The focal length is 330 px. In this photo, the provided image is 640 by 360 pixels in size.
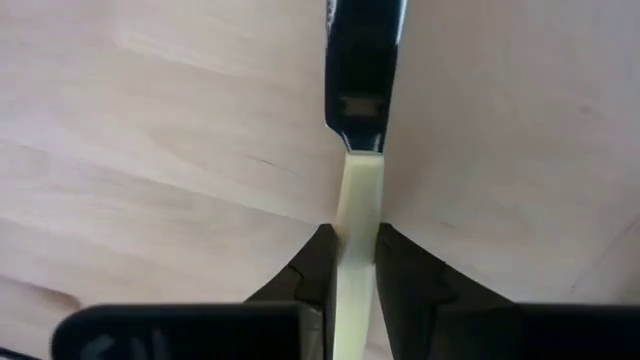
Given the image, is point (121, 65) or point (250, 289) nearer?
point (121, 65)

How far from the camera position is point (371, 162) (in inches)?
3.76

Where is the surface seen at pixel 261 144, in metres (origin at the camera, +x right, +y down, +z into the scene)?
(-0.019, -0.012, 0.105)

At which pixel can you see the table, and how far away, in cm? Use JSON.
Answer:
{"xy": [150, 130], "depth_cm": 11.0}

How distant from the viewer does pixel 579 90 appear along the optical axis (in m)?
0.080

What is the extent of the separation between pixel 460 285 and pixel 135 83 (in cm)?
10.7

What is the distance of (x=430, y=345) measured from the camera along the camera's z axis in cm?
6.0

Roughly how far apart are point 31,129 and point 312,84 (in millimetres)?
110

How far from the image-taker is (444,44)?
0.262 ft

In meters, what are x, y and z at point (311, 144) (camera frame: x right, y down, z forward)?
(-0.003, -0.012, 0.102)

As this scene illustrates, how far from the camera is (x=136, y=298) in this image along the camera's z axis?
17.3 cm

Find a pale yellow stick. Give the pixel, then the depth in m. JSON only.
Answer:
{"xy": [357, 216], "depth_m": 0.104}

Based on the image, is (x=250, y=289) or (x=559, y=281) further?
(x=250, y=289)

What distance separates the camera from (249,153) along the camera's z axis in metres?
0.108

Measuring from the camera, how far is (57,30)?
0.096m

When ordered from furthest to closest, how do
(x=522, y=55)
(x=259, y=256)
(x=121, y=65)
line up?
(x=259, y=256) > (x=121, y=65) > (x=522, y=55)

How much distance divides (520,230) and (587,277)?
33mm

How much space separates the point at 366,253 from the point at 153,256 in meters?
0.102

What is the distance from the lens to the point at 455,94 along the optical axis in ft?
0.282
